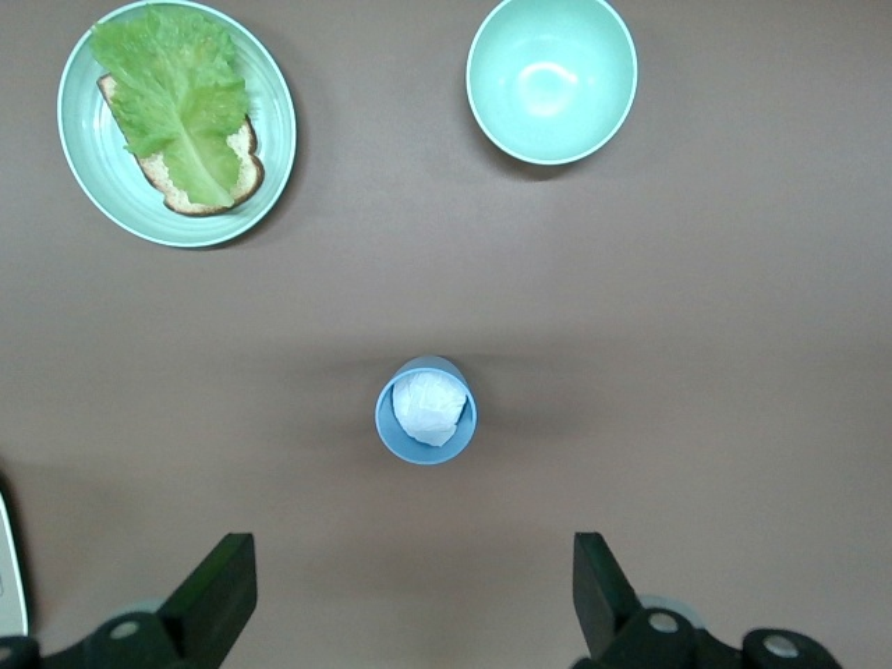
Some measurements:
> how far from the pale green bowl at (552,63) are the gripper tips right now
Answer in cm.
43.2 cm, roughly.
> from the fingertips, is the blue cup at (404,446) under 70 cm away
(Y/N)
Y
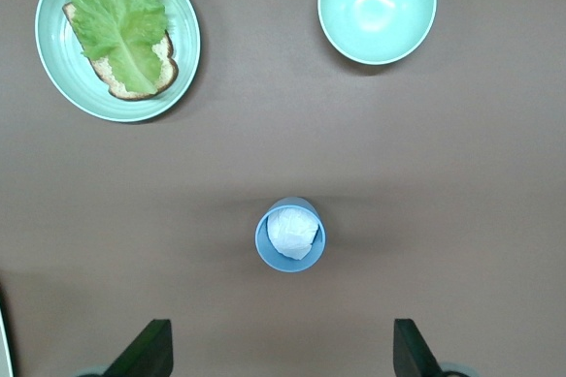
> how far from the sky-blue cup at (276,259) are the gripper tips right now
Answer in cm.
28.8 cm, roughly.
